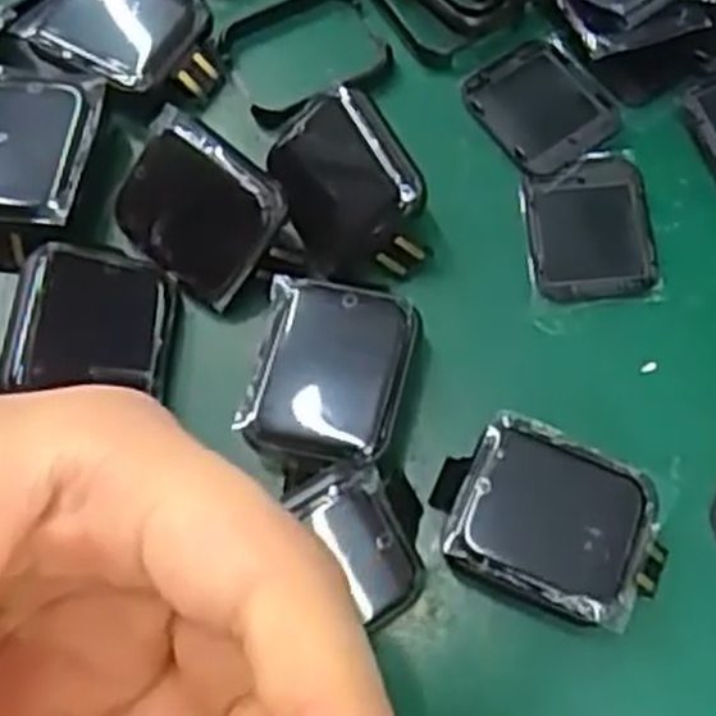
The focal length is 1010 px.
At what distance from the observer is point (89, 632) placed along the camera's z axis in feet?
0.55

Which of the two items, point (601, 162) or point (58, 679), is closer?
point (58, 679)

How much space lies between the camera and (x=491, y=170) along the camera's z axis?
0.27 metres

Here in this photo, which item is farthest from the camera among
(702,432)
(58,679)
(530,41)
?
(530,41)

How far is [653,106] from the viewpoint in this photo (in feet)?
0.89

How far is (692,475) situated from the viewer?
24.3 centimetres

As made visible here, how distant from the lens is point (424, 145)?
0.914 feet

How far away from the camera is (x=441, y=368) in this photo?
26.1cm

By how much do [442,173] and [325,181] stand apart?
0.03 m

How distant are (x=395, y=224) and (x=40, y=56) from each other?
111 mm

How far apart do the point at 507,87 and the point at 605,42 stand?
0.104 ft

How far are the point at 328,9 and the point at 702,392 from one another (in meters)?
0.15

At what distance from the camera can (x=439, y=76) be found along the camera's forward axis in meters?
0.28

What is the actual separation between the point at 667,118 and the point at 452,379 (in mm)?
95

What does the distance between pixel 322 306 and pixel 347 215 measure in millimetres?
28

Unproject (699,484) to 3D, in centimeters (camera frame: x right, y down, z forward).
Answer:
(8.3, 3.0, 24.2)

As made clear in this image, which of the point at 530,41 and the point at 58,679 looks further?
the point at 530,41

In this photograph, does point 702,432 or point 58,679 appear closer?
point 58,679

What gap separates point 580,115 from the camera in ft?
0.89

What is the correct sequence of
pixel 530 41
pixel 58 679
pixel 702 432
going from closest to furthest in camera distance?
1. pixel 58 679
2. pixel 702 432
3. pixel 530 41

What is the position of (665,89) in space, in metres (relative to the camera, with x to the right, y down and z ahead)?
(0.087, -0.076, 0.272)

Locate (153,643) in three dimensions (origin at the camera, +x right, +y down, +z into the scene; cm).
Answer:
(-3.0, 4.2, 16.6)

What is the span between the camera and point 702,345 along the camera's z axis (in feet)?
0.83
